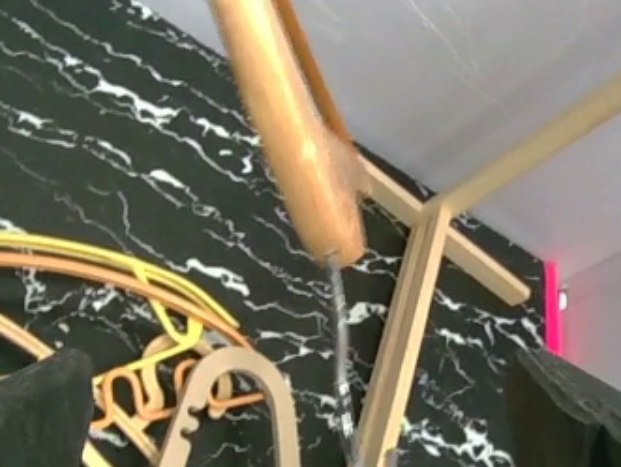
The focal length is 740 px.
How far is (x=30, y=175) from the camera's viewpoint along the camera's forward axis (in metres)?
0.496

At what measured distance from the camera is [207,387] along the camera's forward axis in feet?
1.505

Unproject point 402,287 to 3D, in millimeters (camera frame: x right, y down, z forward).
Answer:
(79, 47, 630)

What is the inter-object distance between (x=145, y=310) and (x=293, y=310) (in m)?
0.122

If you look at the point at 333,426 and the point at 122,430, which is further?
the point at 333,426

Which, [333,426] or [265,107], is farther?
[333,426]

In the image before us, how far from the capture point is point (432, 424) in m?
0.601

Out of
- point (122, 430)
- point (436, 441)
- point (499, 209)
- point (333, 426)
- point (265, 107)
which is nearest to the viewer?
point (265, 107)

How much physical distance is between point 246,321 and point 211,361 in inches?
3.07

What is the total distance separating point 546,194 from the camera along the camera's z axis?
2.405 feet

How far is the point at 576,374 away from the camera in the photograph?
0.399 feet

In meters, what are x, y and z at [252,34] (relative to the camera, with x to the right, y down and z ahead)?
(-0.012, -0.043, 0.163)

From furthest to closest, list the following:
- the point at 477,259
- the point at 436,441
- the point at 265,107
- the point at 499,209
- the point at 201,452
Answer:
1. the point at 499,209
2. the point at 477,259
3. the point at 436,441
4. the point at 201,452
5. the point at 265,107

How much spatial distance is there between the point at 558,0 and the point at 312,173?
0.471m

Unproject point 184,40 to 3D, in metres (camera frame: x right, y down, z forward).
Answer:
(-0.105, -0.161, 0.633)

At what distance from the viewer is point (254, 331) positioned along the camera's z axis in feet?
1.778

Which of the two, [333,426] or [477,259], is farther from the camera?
[477,259]

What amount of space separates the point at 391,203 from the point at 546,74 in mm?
174

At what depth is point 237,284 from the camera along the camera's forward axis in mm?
553

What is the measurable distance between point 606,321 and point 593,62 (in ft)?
0.883

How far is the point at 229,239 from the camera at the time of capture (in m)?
0.567

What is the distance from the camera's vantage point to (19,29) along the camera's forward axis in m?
0.542

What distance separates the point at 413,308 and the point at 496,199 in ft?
0.706
